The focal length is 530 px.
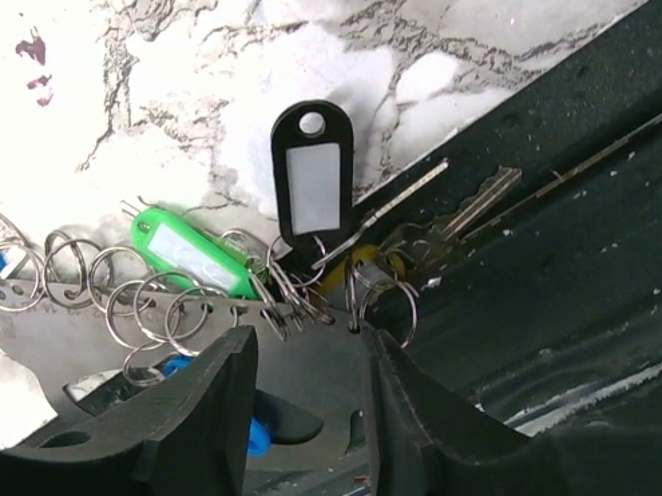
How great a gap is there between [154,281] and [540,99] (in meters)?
0.131

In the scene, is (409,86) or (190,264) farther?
(190,264)

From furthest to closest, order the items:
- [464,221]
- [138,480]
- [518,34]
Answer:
[464,221] → [518,34] → [138,480]

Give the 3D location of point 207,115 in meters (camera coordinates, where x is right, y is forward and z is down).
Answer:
(-0.036, 0.153, -0.038)

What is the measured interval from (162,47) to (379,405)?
0.113 m

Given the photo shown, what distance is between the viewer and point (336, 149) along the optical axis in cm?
14.1

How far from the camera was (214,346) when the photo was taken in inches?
4.96

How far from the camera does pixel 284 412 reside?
0.626 ft

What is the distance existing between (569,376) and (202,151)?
13.4 cm

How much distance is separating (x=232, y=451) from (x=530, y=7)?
0.125 meters

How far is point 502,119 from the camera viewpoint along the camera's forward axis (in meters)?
0.143

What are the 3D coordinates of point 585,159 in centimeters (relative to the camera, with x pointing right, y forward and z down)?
(6.9, 14.4, -2.4)

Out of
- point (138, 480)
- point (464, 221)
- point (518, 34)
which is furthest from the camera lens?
point (464, 221)

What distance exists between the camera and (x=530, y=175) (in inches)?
5.82

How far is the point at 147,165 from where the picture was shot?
6.40 inches

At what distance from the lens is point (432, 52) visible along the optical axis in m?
0.136

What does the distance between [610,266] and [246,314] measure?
11.2cm

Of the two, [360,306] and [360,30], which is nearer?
[360,30]

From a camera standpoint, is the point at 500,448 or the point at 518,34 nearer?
the point at 500,448

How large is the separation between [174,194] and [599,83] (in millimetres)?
124

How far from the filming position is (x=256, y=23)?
14.1cm

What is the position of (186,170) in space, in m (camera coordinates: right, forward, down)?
(-0.044, 0.161, -0.023)

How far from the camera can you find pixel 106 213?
0.171 meters
